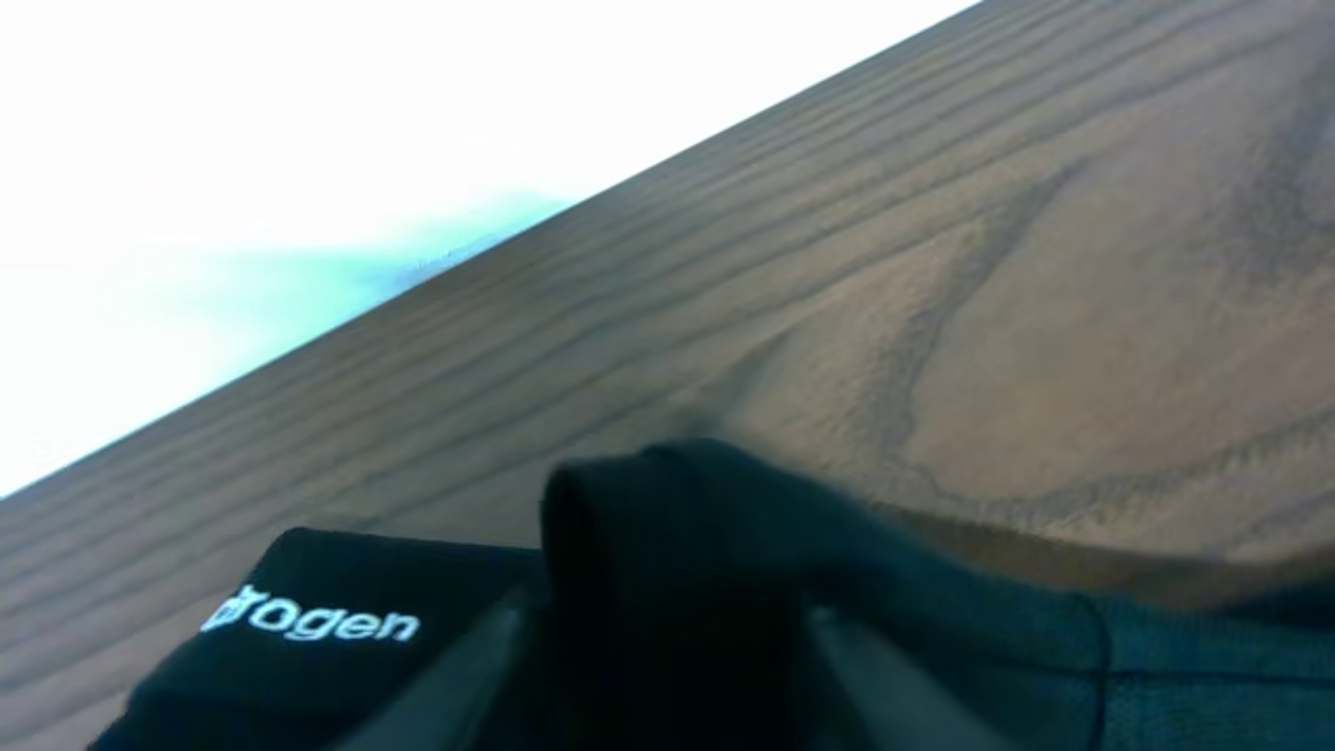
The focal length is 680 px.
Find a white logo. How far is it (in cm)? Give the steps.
Location: (313, 624)
Edges: (219, 607), (419, 626)
Size in the image = √((419 − 219)² + (626 − 607)²) = 201 px
True size ≈ 3.4 cm
Depth = focal length × true size / size in the image = 680 × 3.4 / 201 = 11.5 cm
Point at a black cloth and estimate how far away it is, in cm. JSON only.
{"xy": [739, 622], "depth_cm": 9.1}
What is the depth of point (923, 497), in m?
0.131
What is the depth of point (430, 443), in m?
0.150
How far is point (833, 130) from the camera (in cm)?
18.4
